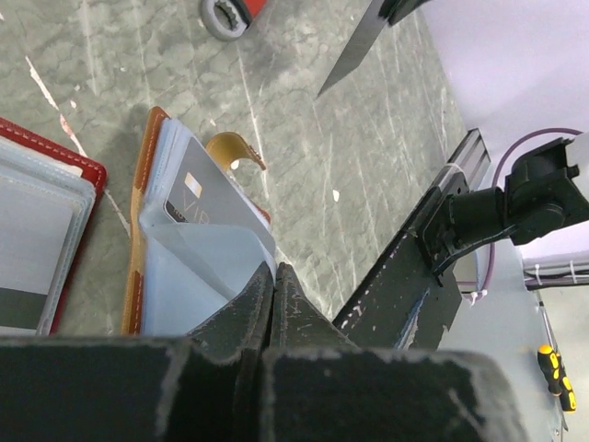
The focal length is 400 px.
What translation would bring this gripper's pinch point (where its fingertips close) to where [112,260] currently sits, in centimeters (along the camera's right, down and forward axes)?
(-7.9, 0.0, 3.5)

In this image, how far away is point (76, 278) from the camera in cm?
17.1

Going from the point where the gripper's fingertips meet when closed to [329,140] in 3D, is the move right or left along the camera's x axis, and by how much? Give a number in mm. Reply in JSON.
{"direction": "right", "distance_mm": 36}

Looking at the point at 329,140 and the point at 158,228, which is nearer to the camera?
the point at 158,228

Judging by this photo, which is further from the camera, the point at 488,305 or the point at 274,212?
the point at 488,305

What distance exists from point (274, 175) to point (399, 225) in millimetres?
180

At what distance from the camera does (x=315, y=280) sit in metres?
0.29

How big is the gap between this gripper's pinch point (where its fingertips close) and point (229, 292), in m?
0.04

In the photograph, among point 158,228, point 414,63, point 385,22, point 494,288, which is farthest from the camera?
point 494,288

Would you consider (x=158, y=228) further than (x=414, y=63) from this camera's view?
No

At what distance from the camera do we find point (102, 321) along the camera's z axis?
0.573 feet

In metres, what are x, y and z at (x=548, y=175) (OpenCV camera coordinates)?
(0.248, -0.045, 0.386)

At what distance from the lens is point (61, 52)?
0.19 meters

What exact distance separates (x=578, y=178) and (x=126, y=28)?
390 millimetres

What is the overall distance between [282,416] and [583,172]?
429 millimetres

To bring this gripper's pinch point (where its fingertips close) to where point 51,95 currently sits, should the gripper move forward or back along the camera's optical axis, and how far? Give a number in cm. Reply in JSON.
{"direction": "forward", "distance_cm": 2.9}

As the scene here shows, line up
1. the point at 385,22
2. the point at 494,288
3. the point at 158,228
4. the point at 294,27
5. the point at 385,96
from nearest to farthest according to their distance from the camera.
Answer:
the point at 158,228
the point at 385,22
the point at 294,27
the point at 385,96
the point at 494,288

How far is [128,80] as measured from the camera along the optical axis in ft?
0.69

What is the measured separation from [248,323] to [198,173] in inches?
4.35

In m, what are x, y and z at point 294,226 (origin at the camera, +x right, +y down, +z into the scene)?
(0.000, 0.004, 0.284)

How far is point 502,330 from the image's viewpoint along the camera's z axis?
57.6 cm

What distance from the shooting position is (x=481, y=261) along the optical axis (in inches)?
22.21

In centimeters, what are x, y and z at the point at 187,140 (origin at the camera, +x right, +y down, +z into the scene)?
(-4.8, -3.6, 17.8)

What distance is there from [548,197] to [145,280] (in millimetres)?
386

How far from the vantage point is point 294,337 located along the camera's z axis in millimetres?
80

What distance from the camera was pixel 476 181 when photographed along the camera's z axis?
616mm

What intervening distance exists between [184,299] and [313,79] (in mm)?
240
